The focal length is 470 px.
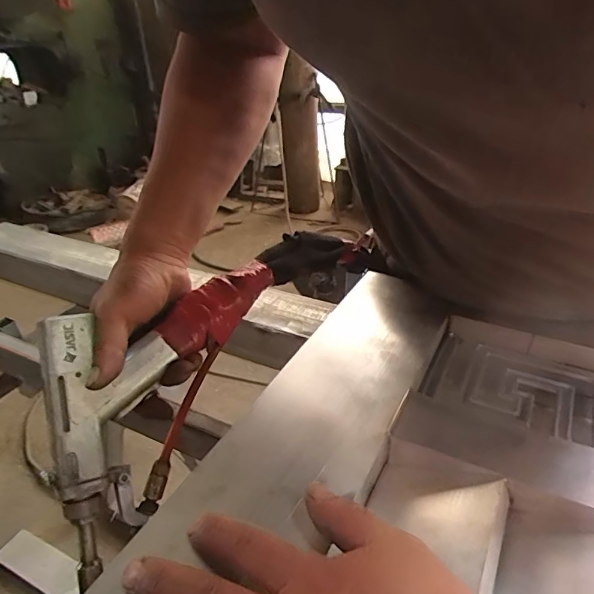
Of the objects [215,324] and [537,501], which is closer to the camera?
[537,501]

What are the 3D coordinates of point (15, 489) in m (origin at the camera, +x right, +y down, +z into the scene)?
(-0.747, 0.511, 1.244)

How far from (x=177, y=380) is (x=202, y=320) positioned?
0.06 m

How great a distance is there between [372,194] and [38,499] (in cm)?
128.2

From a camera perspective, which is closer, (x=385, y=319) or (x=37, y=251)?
(x=385, y=319)

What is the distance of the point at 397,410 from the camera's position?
0.34 meters

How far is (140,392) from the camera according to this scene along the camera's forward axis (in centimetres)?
37.5

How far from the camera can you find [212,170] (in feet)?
1.41

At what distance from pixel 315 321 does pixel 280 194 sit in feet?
7.58

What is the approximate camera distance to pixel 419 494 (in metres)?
0.29

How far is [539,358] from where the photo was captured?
0.41m

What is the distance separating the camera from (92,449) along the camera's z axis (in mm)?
345

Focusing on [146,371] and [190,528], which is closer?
[190,528]

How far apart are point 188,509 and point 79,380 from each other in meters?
0.14

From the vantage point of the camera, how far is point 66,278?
0.76 meters

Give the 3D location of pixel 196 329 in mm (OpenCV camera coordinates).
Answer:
(-86, 28, 403)

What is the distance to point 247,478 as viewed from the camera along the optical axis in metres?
0.29

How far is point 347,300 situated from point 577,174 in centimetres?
27.2

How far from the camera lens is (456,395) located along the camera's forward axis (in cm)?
38.9

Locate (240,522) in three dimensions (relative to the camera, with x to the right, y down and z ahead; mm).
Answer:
(-31, 123, 254)

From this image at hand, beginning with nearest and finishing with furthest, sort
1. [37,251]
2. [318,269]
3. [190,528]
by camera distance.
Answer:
[190,528], [318,269], [37,251]

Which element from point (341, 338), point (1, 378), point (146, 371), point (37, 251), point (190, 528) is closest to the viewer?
point (190, 528)

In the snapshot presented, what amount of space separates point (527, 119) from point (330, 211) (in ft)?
9.03
